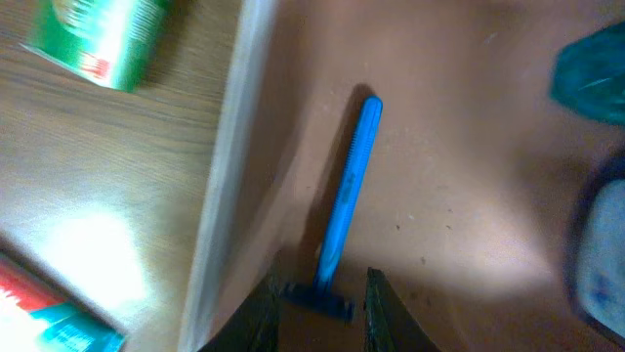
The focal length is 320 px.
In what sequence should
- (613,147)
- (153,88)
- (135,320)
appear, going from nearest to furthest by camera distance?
(613,147)
(153,88)
(135,320)

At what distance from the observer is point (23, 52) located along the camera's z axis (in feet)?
0.65

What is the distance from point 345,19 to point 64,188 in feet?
0.66

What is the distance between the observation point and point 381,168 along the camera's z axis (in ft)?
0.54

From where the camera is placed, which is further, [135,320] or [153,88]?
[135,320]

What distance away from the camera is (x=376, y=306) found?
0.07m

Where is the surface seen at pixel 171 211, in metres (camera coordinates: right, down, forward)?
(-0.083, 0.022, 0.190)

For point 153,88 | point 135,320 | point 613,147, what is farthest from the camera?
point 135,320

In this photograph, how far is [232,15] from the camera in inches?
6.74

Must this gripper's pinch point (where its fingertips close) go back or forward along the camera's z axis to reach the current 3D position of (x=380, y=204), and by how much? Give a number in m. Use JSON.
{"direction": "forward", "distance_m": 0.070}

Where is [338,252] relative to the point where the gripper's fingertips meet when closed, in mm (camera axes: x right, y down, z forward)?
(15, 7, 75)

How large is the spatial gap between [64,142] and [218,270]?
0.421 feet

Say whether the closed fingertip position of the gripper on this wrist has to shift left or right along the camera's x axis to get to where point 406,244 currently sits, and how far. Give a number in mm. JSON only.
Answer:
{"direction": "right", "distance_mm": 51}

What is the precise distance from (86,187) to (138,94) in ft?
0.23

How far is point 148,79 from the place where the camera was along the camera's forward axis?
184mm

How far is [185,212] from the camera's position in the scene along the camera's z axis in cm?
18.9

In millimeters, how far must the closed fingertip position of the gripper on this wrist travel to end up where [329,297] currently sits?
86

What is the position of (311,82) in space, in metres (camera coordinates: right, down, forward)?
(0.001, -0.048, 0.166)

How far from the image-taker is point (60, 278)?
213mm

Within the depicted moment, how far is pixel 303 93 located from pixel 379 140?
4.7 centimetres

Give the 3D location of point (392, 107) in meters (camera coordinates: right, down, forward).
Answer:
(0.041, -0.034, 0.159)

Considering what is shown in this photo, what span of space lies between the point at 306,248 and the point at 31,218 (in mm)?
189

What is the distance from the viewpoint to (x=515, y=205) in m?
0.15

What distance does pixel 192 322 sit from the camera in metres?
0.20

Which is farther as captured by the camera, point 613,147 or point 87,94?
point 87,94
